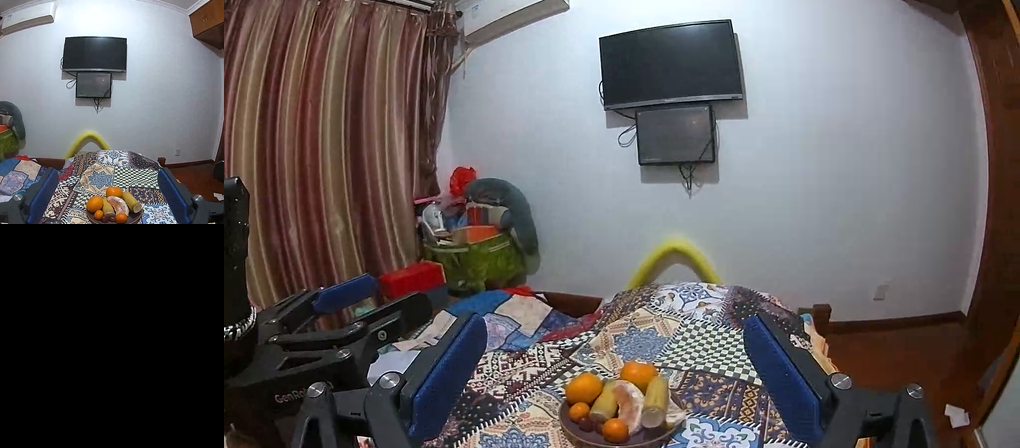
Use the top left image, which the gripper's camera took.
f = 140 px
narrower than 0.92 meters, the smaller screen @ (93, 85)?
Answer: yes
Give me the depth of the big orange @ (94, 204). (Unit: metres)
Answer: ~0.409 meters
